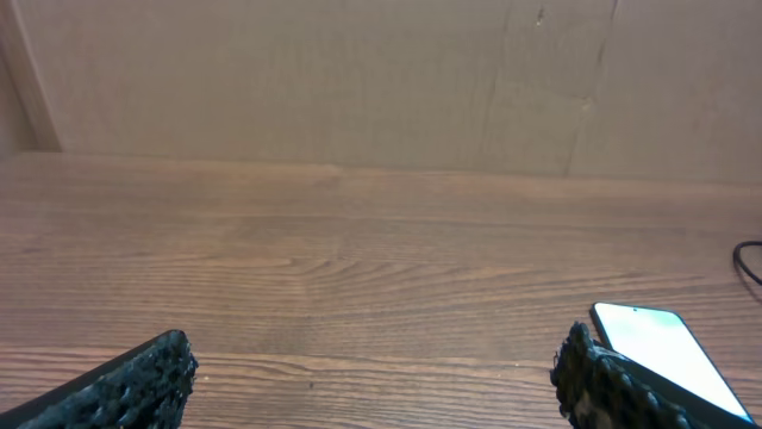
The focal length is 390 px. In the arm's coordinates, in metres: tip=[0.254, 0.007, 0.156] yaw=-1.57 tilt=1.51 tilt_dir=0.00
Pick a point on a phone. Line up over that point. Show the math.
Phone: pixel (644, 333)
Where the gripper would land: below the picture
Gap right in the picture ≈ 0.234 m
Gap up in the picture ≈ 0.168 m
Picture right, in the arm's axes = (cos(yaw), sin(yaw)) = (cos(-1.57), sin(-1.57)) = (0.001, -1.000)
Picture up, in the arm's axes = (-sin(yaw), cos(yaw)) = (1.000, 0.001)
Move = gap right · picture right + gap up · picture up = 0.234 · (0.001, -1.000) + 0.168 · (1.000, 0.001) = (0.168, -0.234) m
Target = tip + move = (0.254, 0.007) + (0.168, -0.234) = (0.422, -0.227) m
Length of the move = √(0.168² + (-0.234)²) = 0.288 m
Lined up to begin with (within 0.02 m)? 0.288 ≥ 0.02, so no
